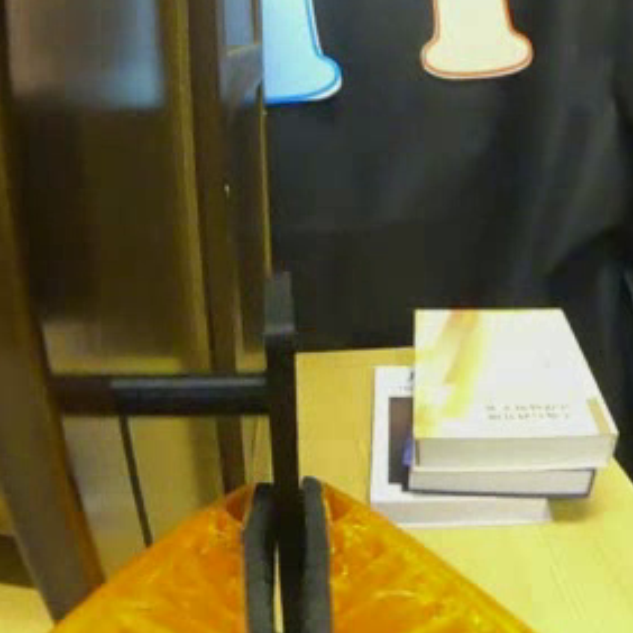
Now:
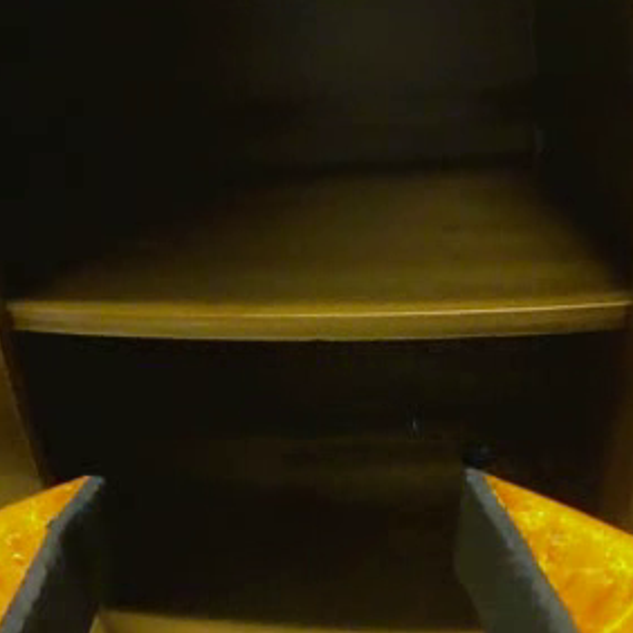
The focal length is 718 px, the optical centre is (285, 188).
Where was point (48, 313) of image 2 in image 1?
out of view
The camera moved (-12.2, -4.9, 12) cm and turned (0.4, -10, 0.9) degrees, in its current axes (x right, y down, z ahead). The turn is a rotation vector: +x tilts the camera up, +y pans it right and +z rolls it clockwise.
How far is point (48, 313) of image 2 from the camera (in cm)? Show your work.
Match in image 1: out of view, so can't triangulate
Estimated depth ≈ 30.2 cm
